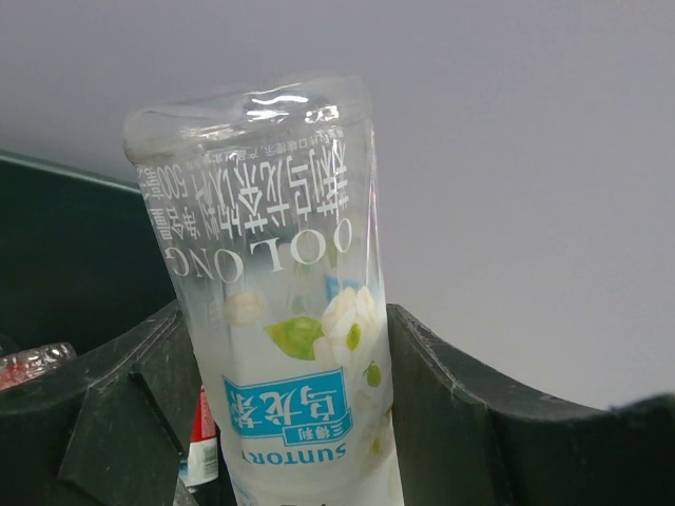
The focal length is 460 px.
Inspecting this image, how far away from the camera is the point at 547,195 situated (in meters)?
0.38

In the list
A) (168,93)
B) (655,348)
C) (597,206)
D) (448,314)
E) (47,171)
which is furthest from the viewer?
(655,348)

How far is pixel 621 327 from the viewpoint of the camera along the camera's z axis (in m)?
0.50

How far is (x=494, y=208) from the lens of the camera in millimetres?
388

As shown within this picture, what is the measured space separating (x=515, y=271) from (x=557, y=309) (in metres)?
0.08

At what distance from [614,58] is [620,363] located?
1.249 feet

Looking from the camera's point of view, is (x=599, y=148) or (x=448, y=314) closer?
(x=599, y=148)

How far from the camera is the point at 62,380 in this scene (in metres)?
0.08

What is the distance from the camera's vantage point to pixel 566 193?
1.243 ft

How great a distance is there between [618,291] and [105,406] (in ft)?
1.63

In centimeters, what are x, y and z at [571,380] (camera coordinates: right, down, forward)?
(28.8, 15.7, 57.8)

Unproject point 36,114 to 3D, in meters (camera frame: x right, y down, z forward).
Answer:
(-0.234, -0.108, 0.340)

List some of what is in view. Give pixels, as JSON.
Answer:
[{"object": "clear oolong bottle", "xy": [262, 210]}]

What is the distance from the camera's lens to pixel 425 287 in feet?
1.48

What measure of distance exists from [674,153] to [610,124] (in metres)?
0.06

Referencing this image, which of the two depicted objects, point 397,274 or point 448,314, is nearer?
point 397,274

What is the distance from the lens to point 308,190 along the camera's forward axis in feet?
0.34

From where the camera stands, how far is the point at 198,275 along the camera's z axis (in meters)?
0.10
